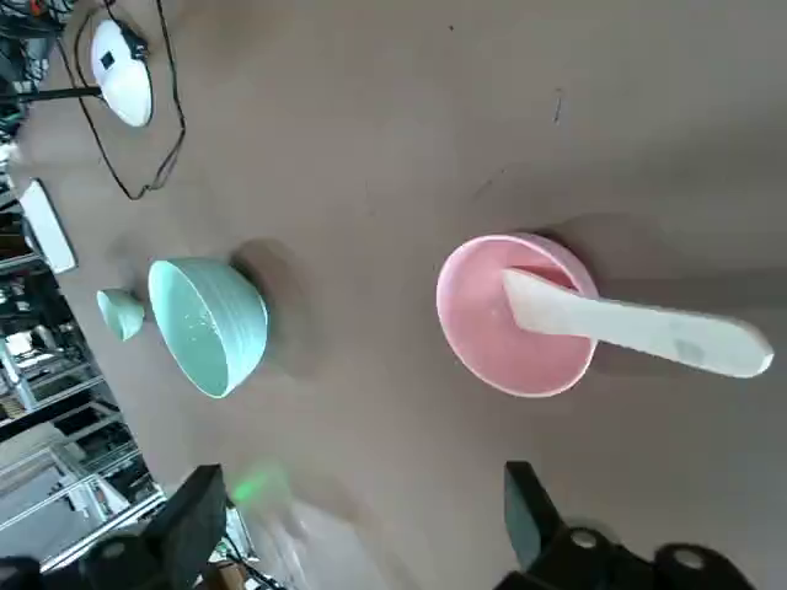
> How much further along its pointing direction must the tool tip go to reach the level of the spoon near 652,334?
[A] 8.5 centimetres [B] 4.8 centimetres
A
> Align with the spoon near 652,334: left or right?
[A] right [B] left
A
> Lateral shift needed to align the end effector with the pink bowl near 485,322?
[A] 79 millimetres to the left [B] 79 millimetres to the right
B
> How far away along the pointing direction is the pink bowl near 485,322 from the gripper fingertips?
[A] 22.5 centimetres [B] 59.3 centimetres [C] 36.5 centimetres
A
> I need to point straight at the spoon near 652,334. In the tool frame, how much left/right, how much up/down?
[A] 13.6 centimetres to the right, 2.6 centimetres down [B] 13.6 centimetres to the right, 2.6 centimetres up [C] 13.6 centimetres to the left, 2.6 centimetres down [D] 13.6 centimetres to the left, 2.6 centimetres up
B
